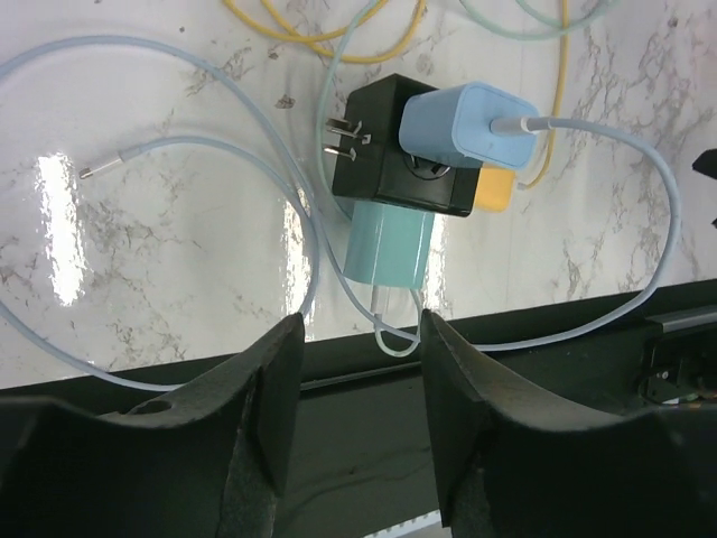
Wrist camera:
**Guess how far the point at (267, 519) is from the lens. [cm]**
9.8 cm

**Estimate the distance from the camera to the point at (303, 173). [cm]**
24.9 cm

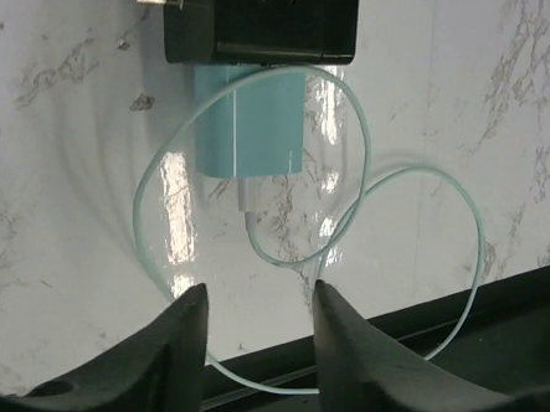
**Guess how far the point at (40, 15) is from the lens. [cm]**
18.8 cm

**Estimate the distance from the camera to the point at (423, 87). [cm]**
28.7 cm

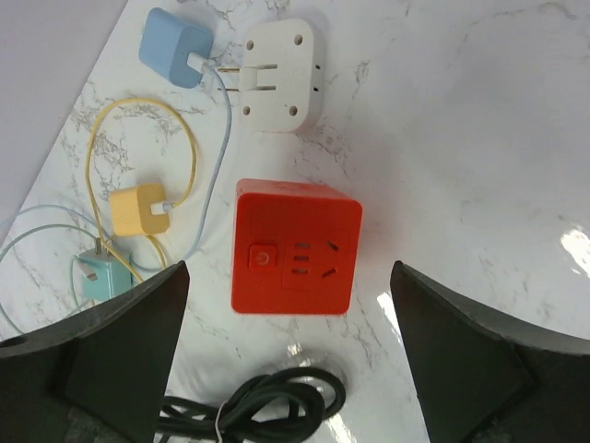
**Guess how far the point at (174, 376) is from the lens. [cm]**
33.7 cm

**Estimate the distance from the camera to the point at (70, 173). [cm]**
39.3 cm

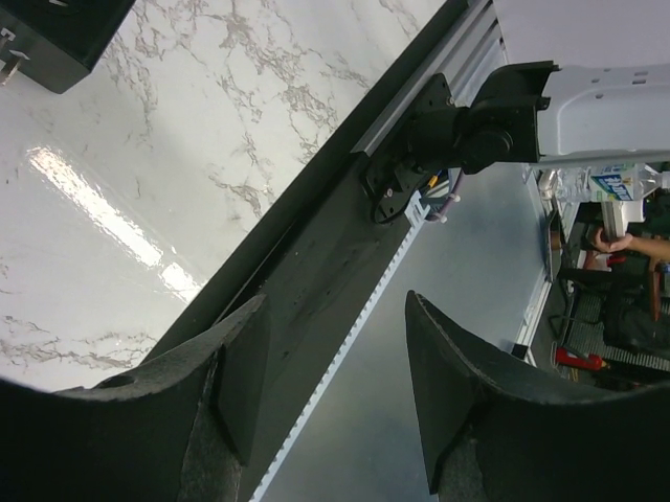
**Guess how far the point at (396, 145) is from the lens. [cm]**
43.1 cm

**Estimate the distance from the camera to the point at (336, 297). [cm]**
39.0 cm

